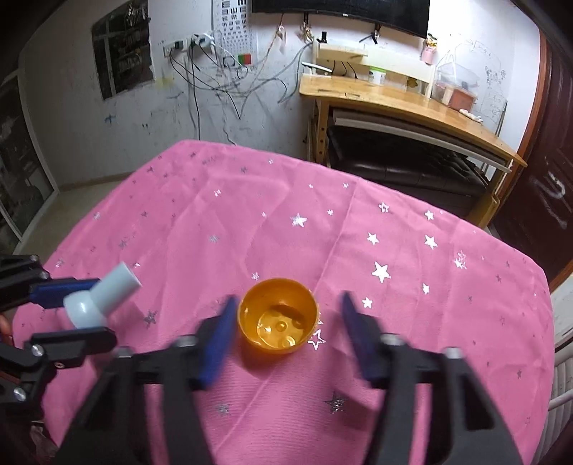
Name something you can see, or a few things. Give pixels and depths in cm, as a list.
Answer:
- wooden desk [401, 103]: 59.8 cm
- orange plastic cup [278, 316]: 11.6 cm

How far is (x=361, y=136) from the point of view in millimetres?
932

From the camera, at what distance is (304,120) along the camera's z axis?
1206 millimetres

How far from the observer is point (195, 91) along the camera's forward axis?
1.060 m

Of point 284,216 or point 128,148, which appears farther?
point 128,148

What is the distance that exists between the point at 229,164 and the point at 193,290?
15.7 centimetres

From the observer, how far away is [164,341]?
112mm

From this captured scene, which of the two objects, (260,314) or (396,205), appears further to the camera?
(396,205)

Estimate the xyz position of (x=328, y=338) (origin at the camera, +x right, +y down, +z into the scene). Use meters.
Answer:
(0.024, 0.055, 0.118)

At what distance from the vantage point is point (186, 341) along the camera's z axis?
0.074m

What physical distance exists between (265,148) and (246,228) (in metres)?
1.387

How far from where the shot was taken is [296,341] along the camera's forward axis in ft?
0.359

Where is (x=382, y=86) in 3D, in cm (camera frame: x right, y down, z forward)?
(49.2, -81.9, 84.6)

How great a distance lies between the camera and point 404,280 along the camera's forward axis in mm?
142

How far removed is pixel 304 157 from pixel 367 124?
2.767 feet

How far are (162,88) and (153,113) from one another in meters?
0.218

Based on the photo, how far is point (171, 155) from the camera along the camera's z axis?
263mm

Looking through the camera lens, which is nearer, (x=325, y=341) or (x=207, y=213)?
(x=325, y=341)
